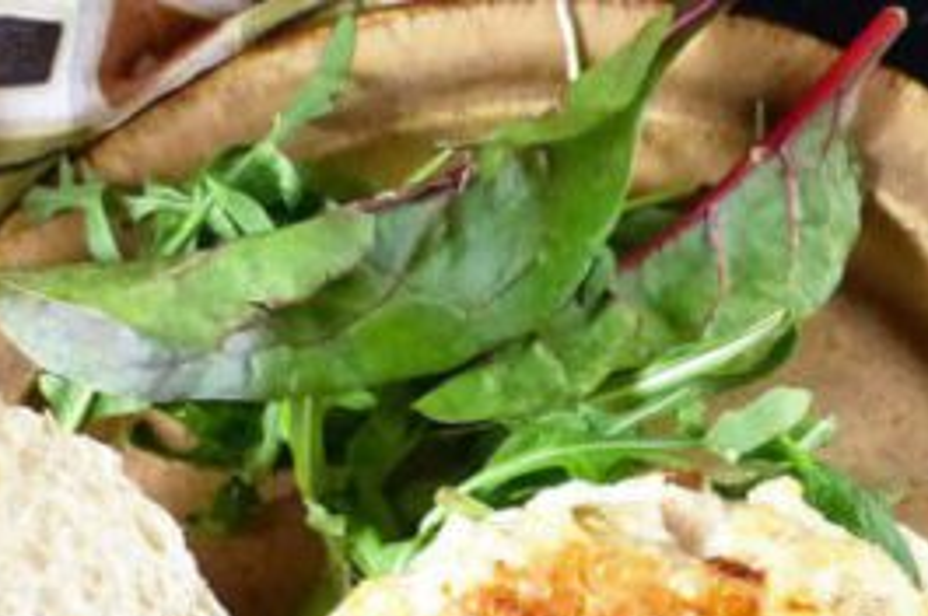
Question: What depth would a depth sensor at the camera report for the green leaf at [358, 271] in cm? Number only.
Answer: 40.0

